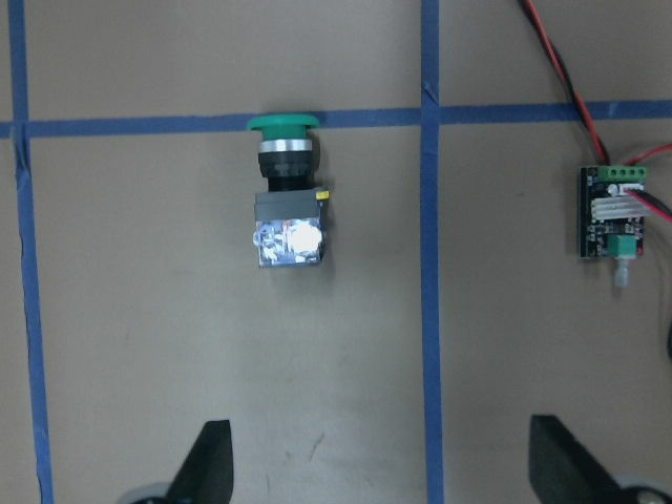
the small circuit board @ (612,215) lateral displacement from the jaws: Right by 0.133 m.
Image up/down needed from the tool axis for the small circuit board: Up.
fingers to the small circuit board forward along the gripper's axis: 0.109 m.
